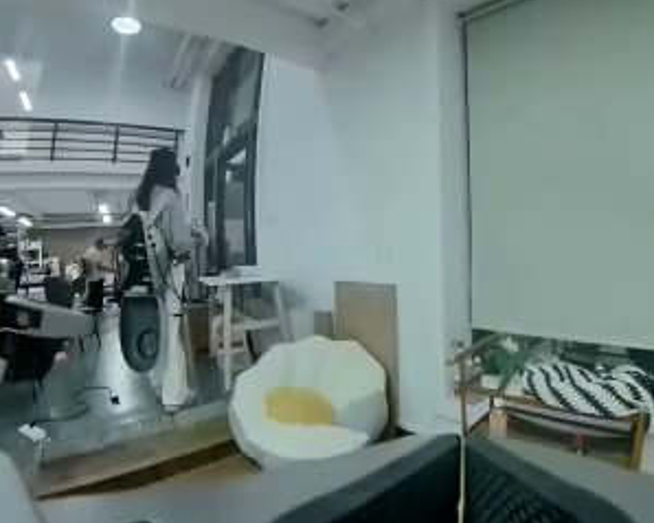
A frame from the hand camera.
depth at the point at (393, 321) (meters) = 1.901
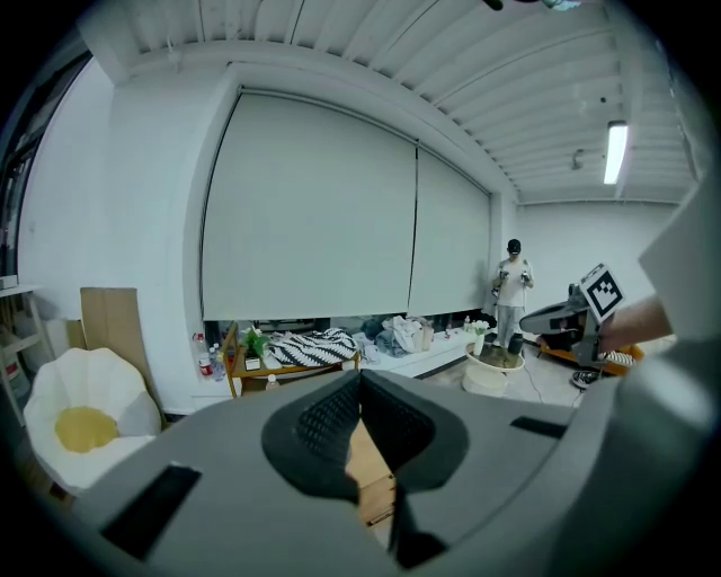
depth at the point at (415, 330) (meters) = 1.511
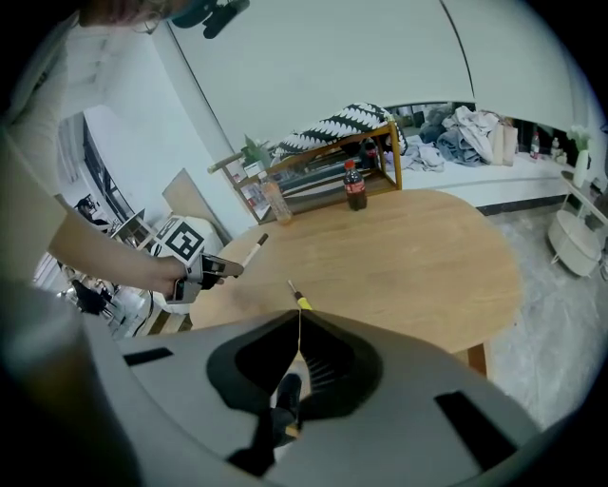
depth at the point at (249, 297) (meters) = 0.370
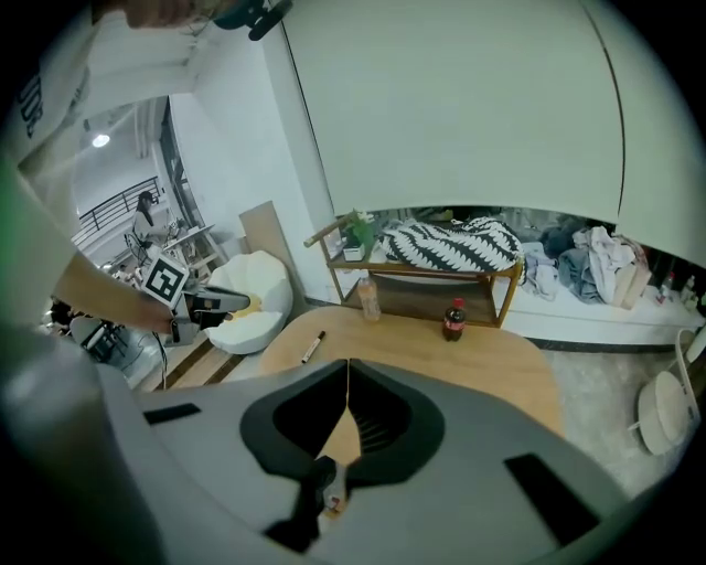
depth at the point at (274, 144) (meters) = 0.795
